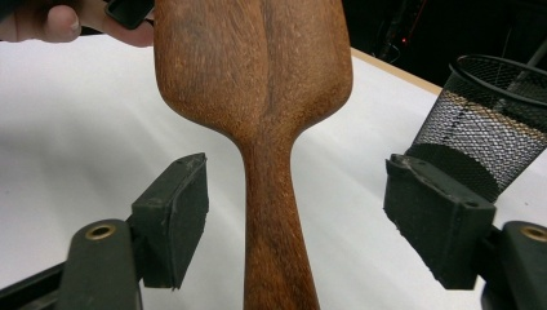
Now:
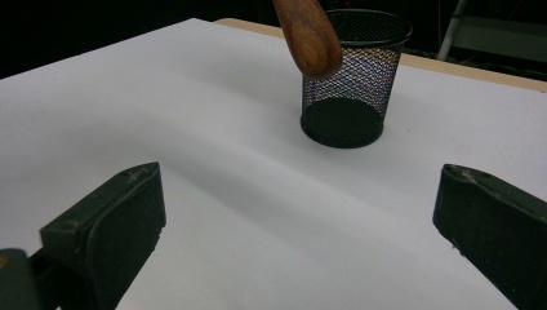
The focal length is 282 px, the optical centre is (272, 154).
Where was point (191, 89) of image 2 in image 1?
hidden
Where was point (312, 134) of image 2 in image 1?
hidden
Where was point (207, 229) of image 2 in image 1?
[317, 265]
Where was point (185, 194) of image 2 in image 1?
hidden
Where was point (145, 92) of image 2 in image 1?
hidden
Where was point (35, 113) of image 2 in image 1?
[122, 79]
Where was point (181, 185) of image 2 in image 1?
hidden
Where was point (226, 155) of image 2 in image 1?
[328, 180]
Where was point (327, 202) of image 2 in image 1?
hidden
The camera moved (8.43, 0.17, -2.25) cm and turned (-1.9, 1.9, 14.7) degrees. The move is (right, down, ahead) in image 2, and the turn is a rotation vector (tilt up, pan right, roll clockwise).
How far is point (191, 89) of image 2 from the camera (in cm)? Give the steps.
In image 1: hidden, so can't triangulate
Estimated depth ≈ 35.7 cm
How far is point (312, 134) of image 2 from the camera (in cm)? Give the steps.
In image 1: hidden, so can't triangulate
Estimated depth ≈ 26.8 cm
